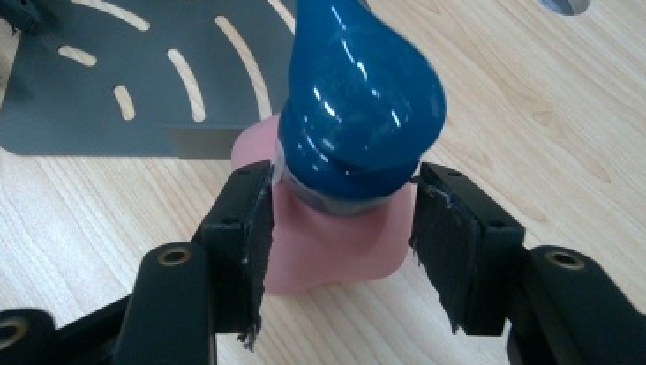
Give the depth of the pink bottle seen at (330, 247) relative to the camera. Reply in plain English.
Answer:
It's roughly 0.137 meters from the lens.
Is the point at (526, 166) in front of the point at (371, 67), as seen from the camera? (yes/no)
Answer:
No.
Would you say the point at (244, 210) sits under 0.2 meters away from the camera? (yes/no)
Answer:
Yes.
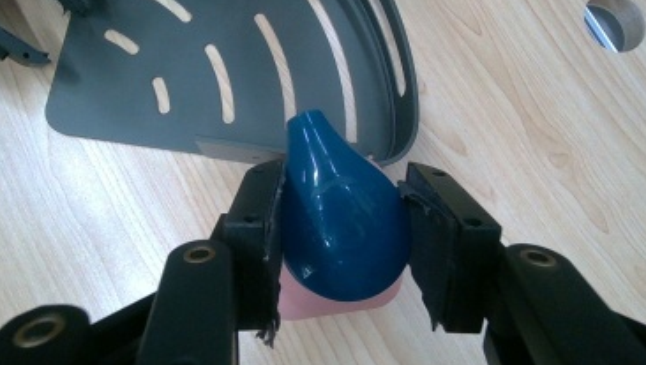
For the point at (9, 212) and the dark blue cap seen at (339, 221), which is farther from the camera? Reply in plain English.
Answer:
The point at (9, 212) is deeper.
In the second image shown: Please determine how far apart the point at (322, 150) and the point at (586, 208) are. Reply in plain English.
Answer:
It's about 0.249 meters.
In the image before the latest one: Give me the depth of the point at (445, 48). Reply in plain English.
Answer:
Somewhere near 0.274 meters.
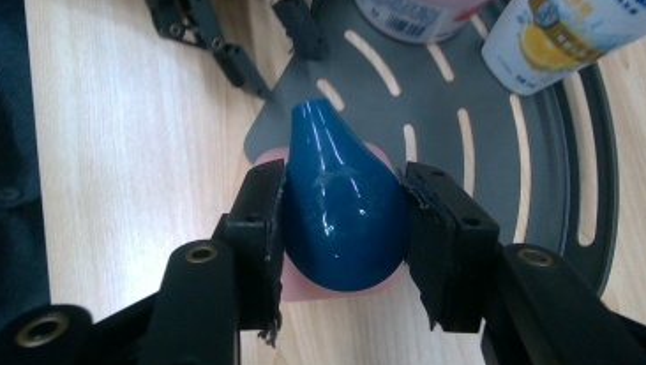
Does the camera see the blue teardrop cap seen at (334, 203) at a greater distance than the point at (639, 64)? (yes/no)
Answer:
No.
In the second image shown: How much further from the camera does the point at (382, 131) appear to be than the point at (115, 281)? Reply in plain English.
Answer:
Looks like 0.036 meters.
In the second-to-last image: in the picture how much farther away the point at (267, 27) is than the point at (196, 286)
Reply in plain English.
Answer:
by 0.195 meters
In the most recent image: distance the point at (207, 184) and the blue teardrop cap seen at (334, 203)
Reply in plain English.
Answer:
0.163 meters
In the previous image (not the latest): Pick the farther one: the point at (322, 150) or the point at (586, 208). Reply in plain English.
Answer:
The point at (586, 208), by depth.
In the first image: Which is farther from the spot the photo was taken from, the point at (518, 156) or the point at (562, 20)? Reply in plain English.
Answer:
I think the point at (562, 20).
